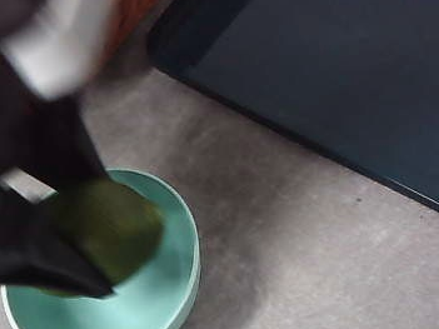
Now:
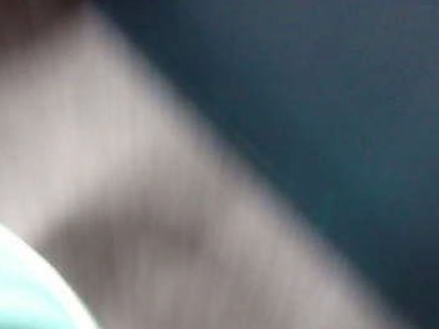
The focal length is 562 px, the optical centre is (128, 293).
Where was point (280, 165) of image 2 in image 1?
[265, 98]
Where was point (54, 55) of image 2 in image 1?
[146, 77]
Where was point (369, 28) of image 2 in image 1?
[301, 31]
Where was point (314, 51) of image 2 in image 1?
[276, 46]
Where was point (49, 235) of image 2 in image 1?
[148, 159]
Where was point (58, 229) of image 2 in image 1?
[152, 155]
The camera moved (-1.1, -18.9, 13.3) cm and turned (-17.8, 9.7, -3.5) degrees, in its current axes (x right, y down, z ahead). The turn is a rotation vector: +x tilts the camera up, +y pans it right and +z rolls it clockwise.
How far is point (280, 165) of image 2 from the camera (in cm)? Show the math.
Match in image 1: (265, 98)
Lens distortion: small
Without the rotation = (265, 98) rotated by (17.8, -9.7, 3.5) degrees = (201, -111)
Disparity in y = -111 - 165 = -276 px
Pixels from centre = -111 - 293 = -404 px
Depth = (focal length * move down - pixels from centre * move ahead) / disparity = (562 * (-18.9) - (-404) * 13.3) / (-276) = (-10621.8 - (-5373.2)) / (-276) = -5248.6 / (-276) = 19.0 cm
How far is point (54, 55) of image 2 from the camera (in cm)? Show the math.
Match in image 1: (146, 77)
Lens distortion: small
Without the rotation = (146, 77) rotated by (17.8, -9.7, 3.5) degrees = (66, -164)
Disparity in y = -164 - 55 = -219 px
Pixels from centre = -164 - 293 = -457 px
Depth = (focal length * move down - pixels from centre * move ahead) / disparity = (562 * (-18.9) - (-457) * 13.3) / (-219) = (-10621.8 - (-6078.1)) / (-219) = -4543.7 / (-219) = 20.7 cm
